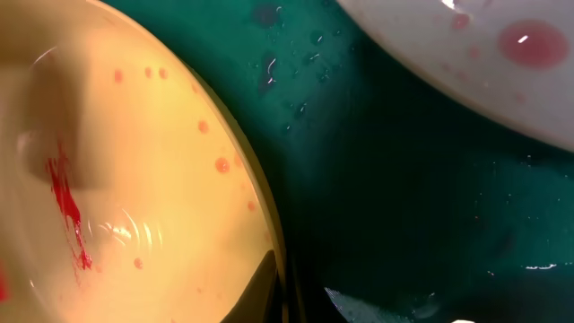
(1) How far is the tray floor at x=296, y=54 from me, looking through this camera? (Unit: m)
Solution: That's 0.086 meters.
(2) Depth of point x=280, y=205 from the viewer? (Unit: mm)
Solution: Its depth is about 97 millimeters.
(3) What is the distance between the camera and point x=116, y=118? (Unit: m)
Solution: Roughly 0.119 meters.
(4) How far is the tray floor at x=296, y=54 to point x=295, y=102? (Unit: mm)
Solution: About 14 millimeters, straight-line.
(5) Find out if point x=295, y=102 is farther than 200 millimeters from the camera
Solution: Nope
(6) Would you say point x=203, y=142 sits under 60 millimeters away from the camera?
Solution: Nope
